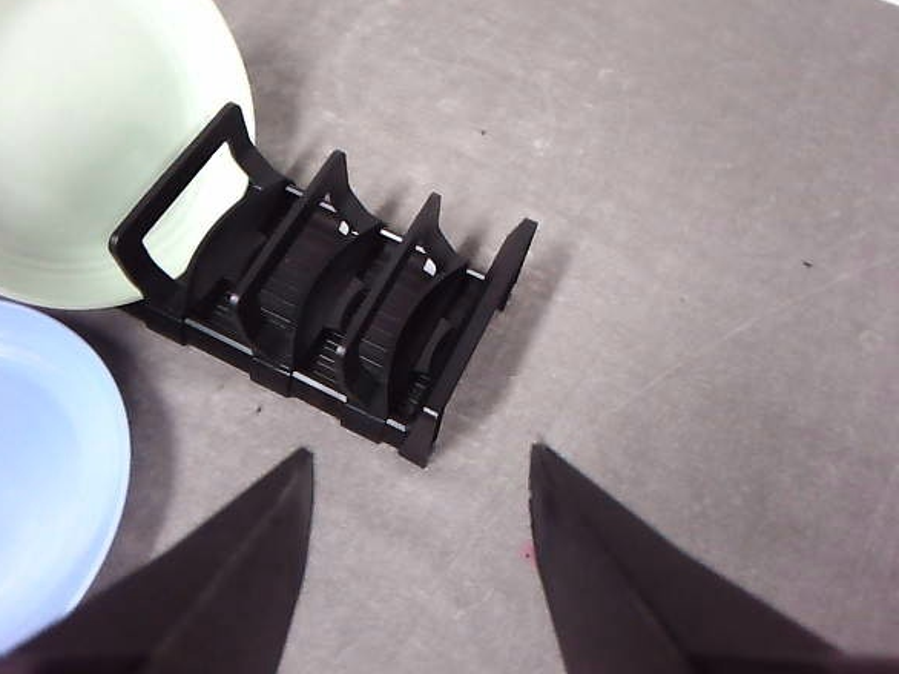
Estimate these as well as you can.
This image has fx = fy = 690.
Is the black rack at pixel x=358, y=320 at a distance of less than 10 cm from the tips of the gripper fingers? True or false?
false
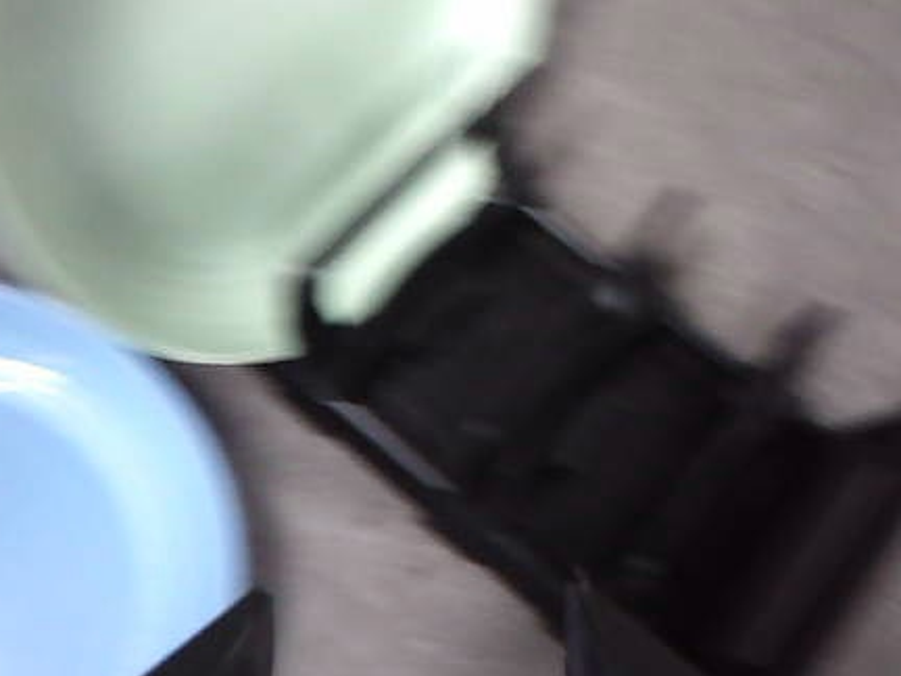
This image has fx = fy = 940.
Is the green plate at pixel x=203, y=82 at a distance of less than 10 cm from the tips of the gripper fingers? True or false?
false
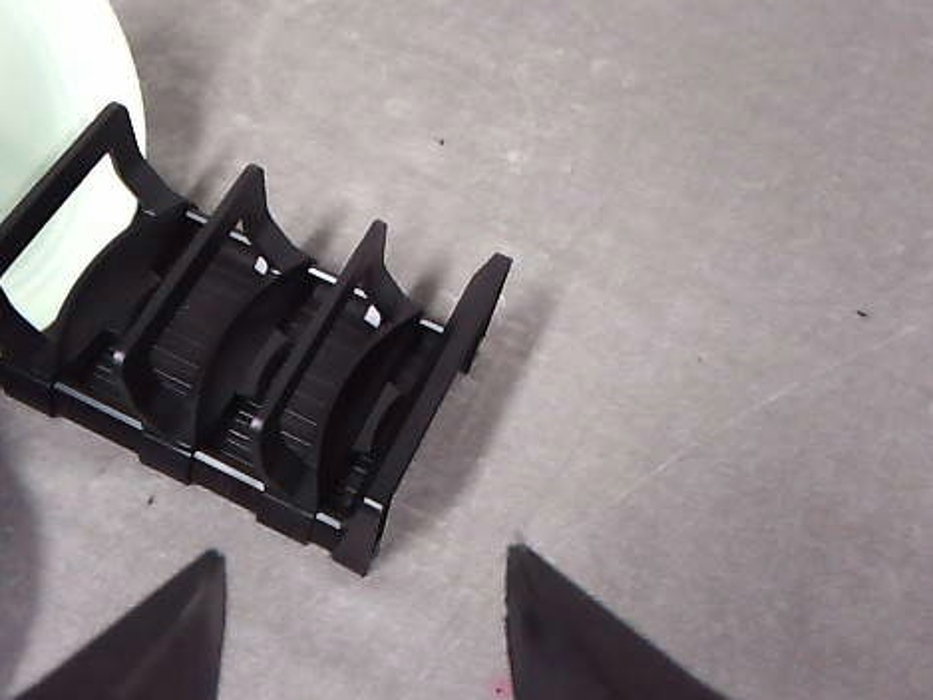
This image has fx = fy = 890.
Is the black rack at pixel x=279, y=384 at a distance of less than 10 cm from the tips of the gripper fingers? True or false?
false
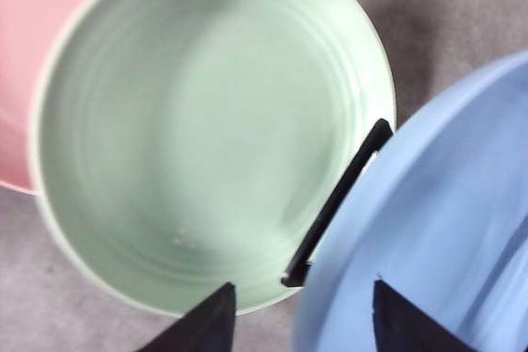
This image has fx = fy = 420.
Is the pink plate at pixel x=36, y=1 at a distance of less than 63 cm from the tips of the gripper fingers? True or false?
true
